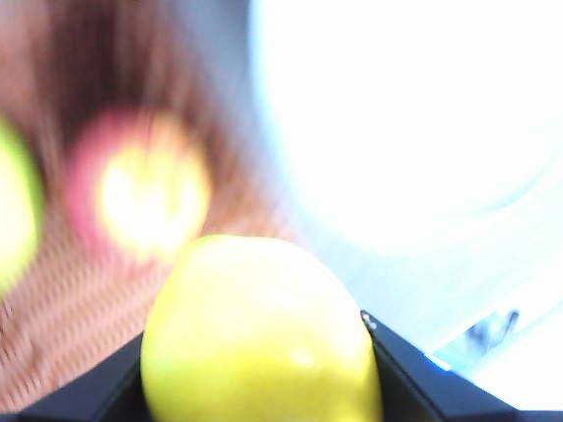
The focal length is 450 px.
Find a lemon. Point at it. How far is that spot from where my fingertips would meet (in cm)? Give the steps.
Where the fingertips would meet: pixel (266, 328), depth ~ 13.3 cm
Lemon: pixel (259, 360), depth ~ 8.6 cm
Ahead = object depth - fingertip depth = 8.6 - 13.3 = -4.7 cm
Right of the fingertips ~ -0.1 cm
Down from the fingertips ~ -0.3 cm
Straight-line distance = sqrt(ahead**2 + right**2 + down**2) = sqrt((-4.7)**2 + (-0.1)**2 + (-0.3)**2) = 4.7 cm
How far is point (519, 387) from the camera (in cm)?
36.4
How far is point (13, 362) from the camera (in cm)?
26.1
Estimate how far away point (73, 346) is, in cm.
28.1
